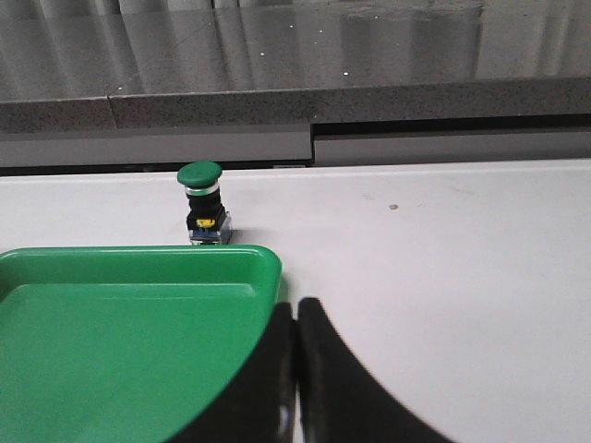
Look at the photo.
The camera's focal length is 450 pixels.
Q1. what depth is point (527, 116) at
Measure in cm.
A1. Around 50.6 centimetres.

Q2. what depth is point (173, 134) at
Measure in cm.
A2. Around 54.2 centimetres.

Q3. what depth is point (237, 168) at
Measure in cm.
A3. Around 56.4 centimetres.

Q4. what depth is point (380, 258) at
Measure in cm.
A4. Around 39.1 centimetres.

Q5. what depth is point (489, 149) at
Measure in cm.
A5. Around 52.5 centimetres.

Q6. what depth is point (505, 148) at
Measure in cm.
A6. Around 52.2 centimetres.

